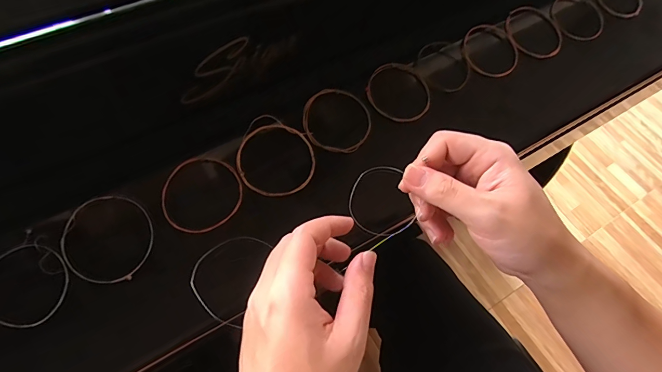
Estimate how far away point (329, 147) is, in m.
0.39
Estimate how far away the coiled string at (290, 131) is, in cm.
37.1
